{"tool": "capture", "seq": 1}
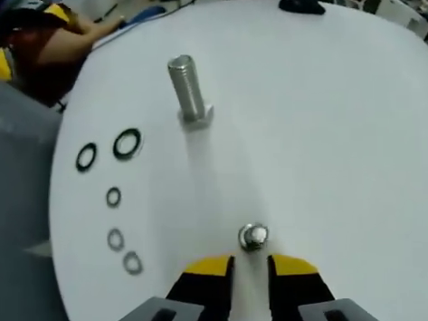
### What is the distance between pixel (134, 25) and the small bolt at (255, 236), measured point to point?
464 mm

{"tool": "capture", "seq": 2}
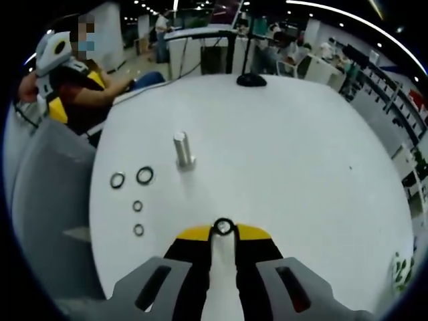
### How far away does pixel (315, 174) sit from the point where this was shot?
236 mm

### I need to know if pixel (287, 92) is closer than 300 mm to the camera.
no

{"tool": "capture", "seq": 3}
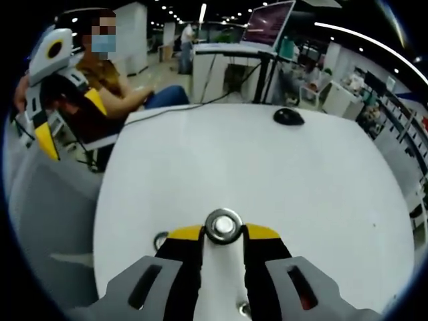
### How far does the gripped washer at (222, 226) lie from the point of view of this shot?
127 mm

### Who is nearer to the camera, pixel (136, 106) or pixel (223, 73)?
pixel (136, 106)

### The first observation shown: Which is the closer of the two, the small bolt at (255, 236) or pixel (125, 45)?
the small bolt at (255, 236)

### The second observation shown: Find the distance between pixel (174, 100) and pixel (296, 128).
322 mm

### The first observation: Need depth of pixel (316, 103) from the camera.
172 mm

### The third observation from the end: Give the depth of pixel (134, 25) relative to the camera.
326 mm

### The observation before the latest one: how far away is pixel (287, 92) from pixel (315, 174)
338 mm

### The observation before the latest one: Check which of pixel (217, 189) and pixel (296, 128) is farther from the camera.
pixel (296, 128)

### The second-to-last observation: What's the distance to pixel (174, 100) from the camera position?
340 mm

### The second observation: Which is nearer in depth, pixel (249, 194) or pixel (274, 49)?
pixel (249, 194)

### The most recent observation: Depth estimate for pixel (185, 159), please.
256 mm

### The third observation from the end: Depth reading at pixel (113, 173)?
168 mm

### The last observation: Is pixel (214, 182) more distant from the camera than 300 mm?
no

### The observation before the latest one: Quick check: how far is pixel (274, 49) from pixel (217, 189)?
2135 mm

